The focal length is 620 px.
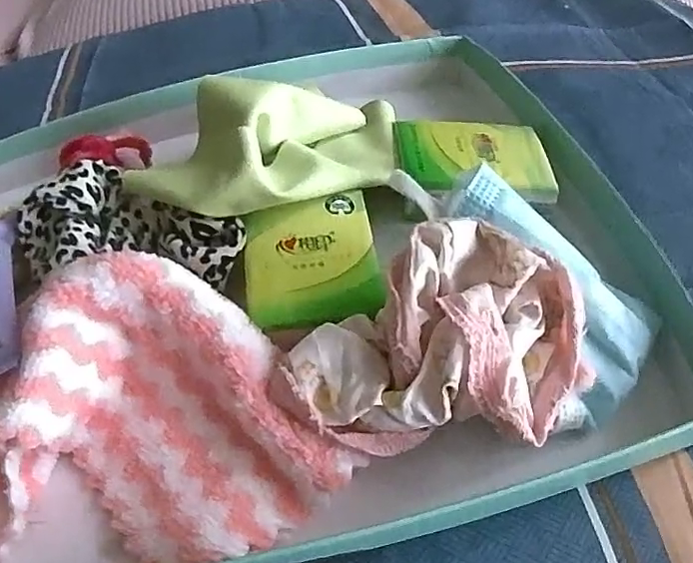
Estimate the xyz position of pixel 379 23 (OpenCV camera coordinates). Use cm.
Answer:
(2.7, -17.7, 39.3)

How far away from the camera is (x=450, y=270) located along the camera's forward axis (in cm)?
18.3

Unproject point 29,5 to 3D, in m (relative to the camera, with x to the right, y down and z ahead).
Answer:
(-0.352, -0.350, 0.610)

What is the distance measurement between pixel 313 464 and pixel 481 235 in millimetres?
87

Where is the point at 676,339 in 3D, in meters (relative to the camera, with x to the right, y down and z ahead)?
(0.122, 0.015, 0.203)

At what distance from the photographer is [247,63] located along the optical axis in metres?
0.36

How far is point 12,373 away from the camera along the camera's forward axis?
6.78 inches

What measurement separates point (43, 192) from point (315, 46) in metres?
0.22

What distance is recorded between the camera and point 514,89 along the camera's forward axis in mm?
289

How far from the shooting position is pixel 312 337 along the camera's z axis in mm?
182

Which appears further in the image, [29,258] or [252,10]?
[252,10]

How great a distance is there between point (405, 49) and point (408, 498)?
23.2cm

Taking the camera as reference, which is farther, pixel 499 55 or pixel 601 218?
pixel 499 55

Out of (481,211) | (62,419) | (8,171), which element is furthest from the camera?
(8,171)

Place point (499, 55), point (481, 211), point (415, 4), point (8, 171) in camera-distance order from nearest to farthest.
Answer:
1. point (481, 211)
2. point (8, 171)
3. point (499, 55)
4. point (415, 4)

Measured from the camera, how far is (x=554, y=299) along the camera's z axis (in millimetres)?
181

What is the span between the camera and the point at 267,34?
1.274 ft

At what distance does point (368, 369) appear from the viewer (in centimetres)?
17.7

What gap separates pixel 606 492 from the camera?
0.18 metres

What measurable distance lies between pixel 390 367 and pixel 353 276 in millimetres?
44

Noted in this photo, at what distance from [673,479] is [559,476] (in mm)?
57

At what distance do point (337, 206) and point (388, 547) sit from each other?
0.406 ft

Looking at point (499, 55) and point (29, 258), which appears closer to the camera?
point (29, 258)
